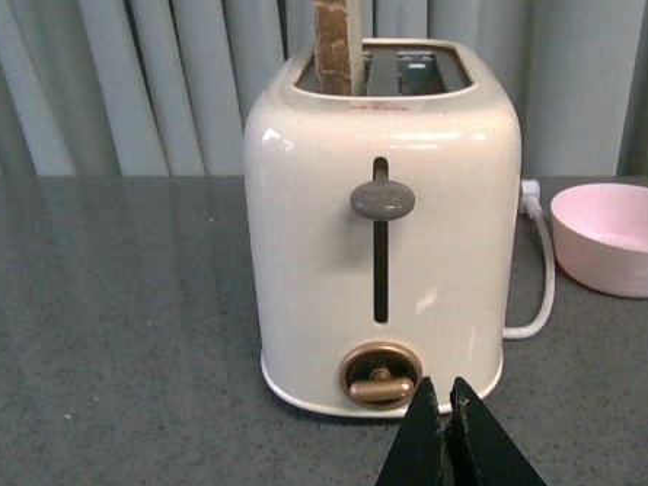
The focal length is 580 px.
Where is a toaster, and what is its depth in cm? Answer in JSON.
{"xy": [383, 191], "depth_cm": 21.2}
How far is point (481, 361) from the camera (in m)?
0.282
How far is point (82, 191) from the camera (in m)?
0.577
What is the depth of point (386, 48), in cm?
39.3
